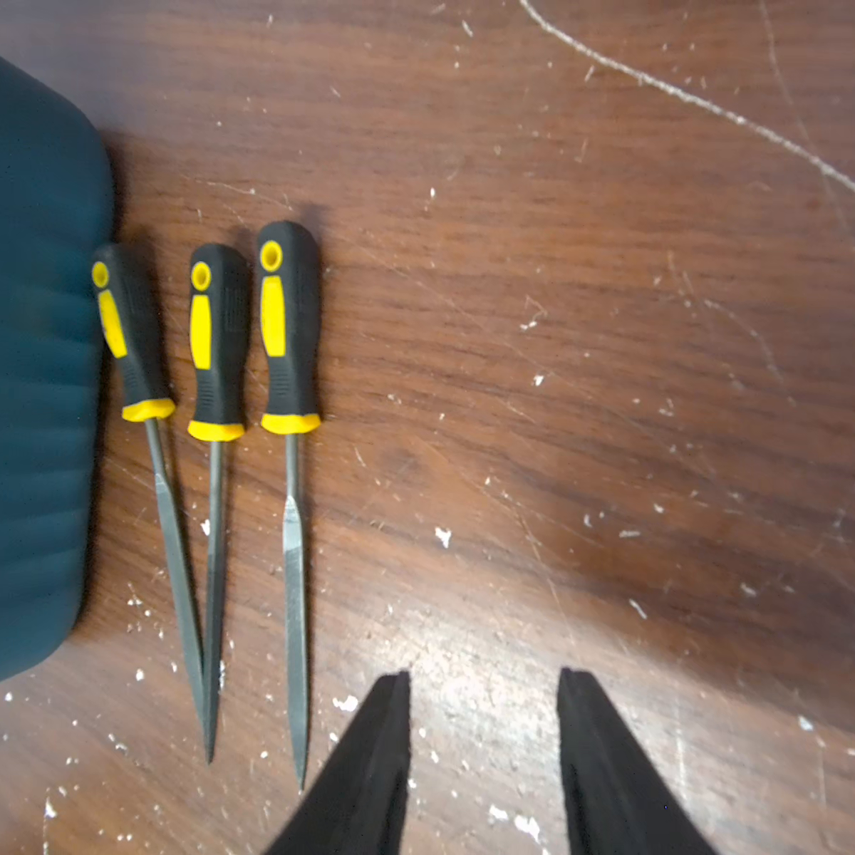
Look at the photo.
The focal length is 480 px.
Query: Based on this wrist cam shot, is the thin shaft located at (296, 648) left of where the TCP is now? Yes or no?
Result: Yes.
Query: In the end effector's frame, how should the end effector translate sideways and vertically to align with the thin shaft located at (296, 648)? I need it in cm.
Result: The alignment correction needed for the thin shaft located at (296, 648) in the gripper frame is 6.1 centimeters left and 4.8 centimeters down.
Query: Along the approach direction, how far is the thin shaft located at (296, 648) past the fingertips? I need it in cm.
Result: The approach depth from the fingertips to the thin shaft located at (296, 648) is about 5.4 centimeters.
